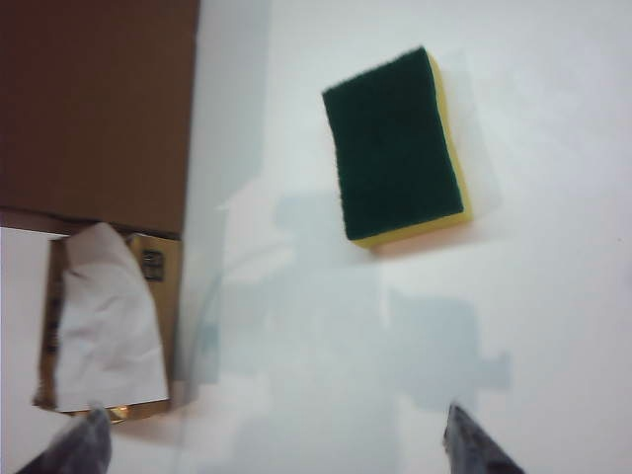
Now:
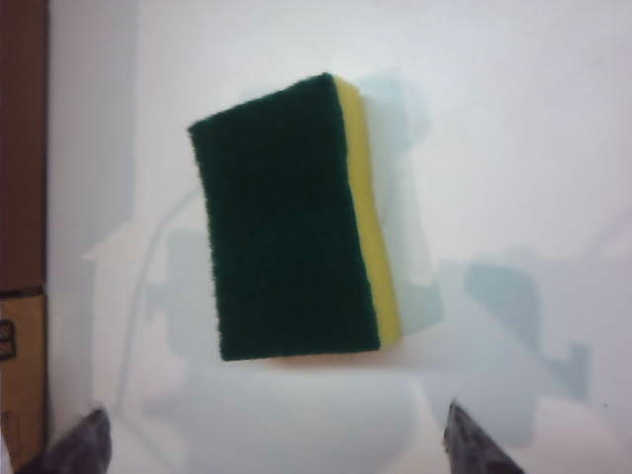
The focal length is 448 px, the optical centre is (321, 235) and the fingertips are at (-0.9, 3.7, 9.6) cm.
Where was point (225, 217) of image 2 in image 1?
[348, 146]
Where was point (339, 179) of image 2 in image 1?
[432, 109]
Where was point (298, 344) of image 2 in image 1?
[403, 218]
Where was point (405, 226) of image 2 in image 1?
[473, 148]
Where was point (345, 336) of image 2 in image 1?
[437, 206]
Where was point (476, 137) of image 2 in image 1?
[519, 85]
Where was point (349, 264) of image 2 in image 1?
[439, 159]
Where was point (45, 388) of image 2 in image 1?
[176, 312]
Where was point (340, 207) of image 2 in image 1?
[432, 126]
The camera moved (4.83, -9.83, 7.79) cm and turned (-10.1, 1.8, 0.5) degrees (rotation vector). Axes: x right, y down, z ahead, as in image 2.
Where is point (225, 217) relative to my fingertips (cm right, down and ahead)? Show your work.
Same point in image 1: (348, 146)
Lens distortion: small
With the camera's turn undone = (348, 146) rotated by (10.1, -1.8, -0.5) degrees = (334, 60)
Disparity in y = 60 − 217 = -157 px
Pixels from centre = 60 − 235 = -175 px
Depth = (focal length × move down − pixels from centre × move ahead) / disparity = (448 × (-9.83) − (-175) × 7.79) / (-157) = (-4403.84 − (-1363.25)) / (-157) = -3040.59 / (-157) = 19.4 cm
Right of the camera = (x − centre x) × depth / focal length = (225 − 321) × 19.4 / 448 = -4.2 cm
Down from the camera = (y − centre y) × depth / focal length = (217 − 235) × 19.4 / 448 = -0.8 cm
From the fingertips = (right, down, depth) − fingertips = (-4.2, -0.8, 19.4) − (-0.9, 3.7, 9.6) = (-3.3, -4.5, 9.8) cm
If I closed now, would that point be between the fingertips? no
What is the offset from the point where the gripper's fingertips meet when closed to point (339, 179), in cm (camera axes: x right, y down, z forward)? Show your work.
Same point in image 1: (432, 109)
Lens distortion: small
With the camera's turn undone = (432, 109) rotated by (10.1, -1.8, -0.5) degrees = (423, 19)
Disparity in y = 19 − 179 = -160 px
Pixels from centre = 19 − 235 = -216 px
Depth = (focal length × move down − pixels from centre × move ahead) / disparity = (448 × (-9.83) − (-216) × 7.79) / (-160) = (-4403.84 − (-1682.64)) / (-160) = -2721.2 / (-160) = 17.0 cm
Right of the camera = (x − centre x) × depth / focal length = (339 − 321) × 17.0 / 448 = 0.7 cm
Down from the camera = (y − centre y) × depth / focal length = (179 − 235) × 17.0 / 448 = -2.1 cm
From the fingertips = (right, down, depth) − fingertips = (0.7, -2.1, 17.0) − (-0.9, 3.7, 9.6) = (1.6, -5.8, 7.4) cm
If I closed now, would that point be between the fingertips? no
